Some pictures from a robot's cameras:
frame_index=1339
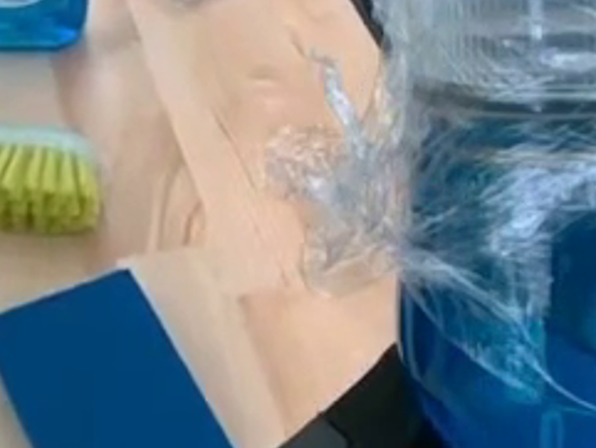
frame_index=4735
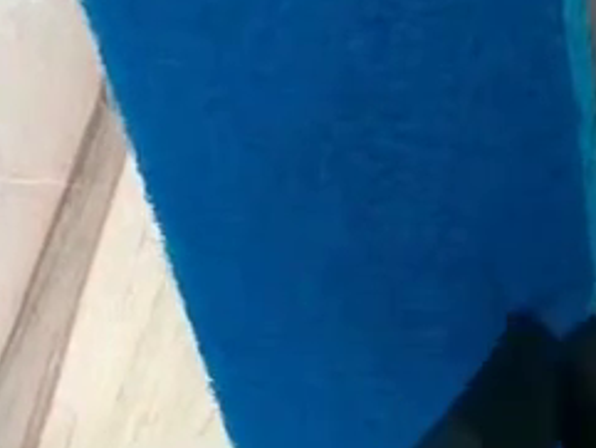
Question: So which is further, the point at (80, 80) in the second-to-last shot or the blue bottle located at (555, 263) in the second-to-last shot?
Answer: the point at (80, 80) in the second-to-last shot

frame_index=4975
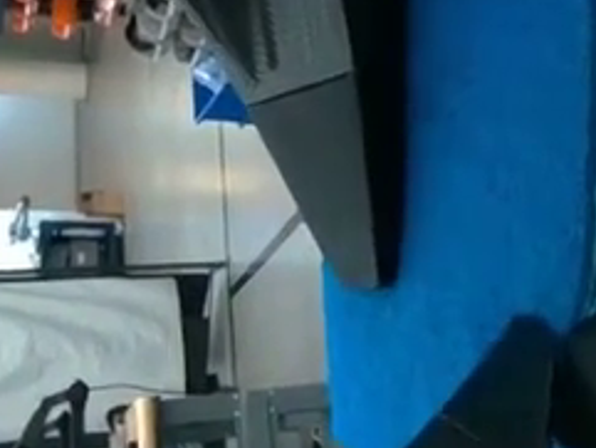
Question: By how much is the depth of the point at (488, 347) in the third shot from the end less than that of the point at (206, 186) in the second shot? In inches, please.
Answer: 1.6 in

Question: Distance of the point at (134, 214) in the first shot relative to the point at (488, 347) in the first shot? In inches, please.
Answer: 14.5 in

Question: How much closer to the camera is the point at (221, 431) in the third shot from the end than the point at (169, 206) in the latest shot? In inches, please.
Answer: 207.9 in

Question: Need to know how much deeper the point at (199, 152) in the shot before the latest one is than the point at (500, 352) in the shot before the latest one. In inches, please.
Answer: 0.8 in

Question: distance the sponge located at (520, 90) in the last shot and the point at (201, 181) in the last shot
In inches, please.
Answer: 205.5 in

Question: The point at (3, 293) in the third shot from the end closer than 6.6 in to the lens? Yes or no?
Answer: no

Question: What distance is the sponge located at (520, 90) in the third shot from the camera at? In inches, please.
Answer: 3.9 in

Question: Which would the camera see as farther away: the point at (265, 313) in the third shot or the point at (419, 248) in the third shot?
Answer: the point at (265, 313) in the third shot

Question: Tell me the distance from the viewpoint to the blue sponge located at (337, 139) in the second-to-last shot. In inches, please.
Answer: 4.0 in

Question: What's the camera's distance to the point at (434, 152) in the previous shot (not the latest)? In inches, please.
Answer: 3.8 in

